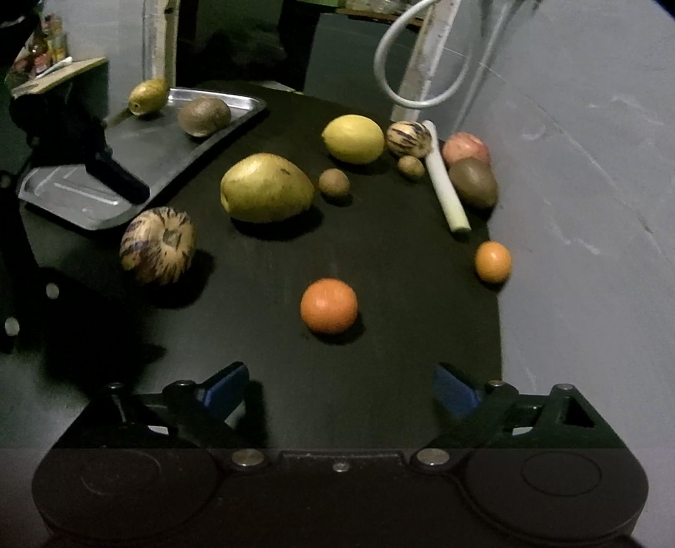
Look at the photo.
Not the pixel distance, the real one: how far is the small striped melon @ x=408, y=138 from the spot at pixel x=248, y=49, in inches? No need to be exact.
around 57 inches

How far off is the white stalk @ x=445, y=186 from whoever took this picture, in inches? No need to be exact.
around 12 inches

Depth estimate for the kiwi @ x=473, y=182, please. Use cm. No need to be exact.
around 30 centimetres

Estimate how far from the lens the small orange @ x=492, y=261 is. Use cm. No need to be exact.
around 24 centimetres

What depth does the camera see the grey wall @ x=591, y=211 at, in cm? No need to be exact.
around 15 centimetres

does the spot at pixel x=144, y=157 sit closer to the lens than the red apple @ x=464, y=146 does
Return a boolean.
true

